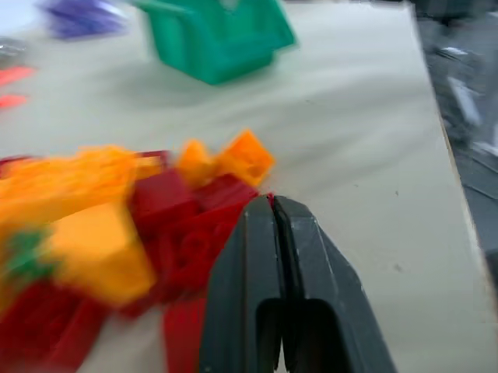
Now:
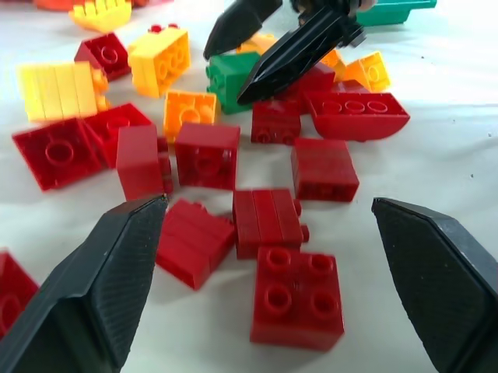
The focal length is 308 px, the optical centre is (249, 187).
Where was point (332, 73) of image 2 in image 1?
[193, 183]
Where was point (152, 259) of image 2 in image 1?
on the gripper
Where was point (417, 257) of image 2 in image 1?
on the gripper
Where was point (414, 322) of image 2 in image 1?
on the gripper
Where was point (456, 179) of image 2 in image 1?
[382, 275]
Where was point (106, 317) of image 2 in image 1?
on the gripper
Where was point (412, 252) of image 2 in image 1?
on the gripper
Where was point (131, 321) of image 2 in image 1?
on the gripper
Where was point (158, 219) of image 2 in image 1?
on the gripper
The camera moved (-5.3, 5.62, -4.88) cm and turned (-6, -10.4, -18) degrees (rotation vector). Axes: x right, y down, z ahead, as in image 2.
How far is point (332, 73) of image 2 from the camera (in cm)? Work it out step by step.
In image 1: (193, 183)
Lens distortion: small
Corrected for the turn = (193, 183) rotated by (6, 10.4, 18) degrees = (257, 143)
Shift in x = 257 − 332 = -75 px
Pixels from centre = 257 − 249 = 8 px
Depth = (focal length × move right − pixels from centre × move ahead) / shift = (308 × (-5.3) − 8 × (-4.88)) / (-75) = (-1632.4 − (-39.04)) / (-75) = -1593.36 / (-75) = 21.2 cm
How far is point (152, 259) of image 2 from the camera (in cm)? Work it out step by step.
In image 1: it moves with the camera, so can't triangulate
Estimated depth ≈ 8.6 cm
